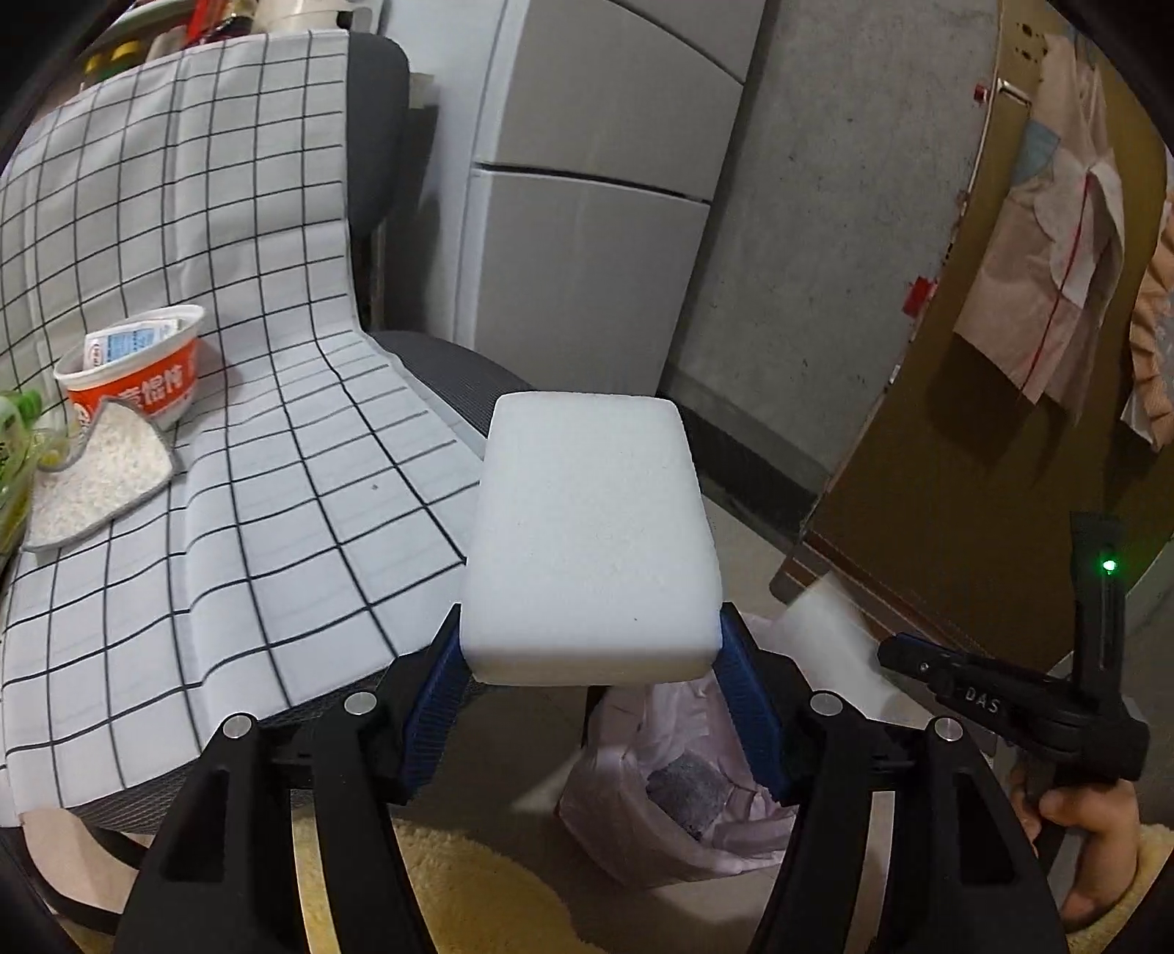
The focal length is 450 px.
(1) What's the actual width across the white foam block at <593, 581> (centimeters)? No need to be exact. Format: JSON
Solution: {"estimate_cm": 7}
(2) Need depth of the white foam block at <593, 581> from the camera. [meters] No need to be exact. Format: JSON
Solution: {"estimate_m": 0.11}
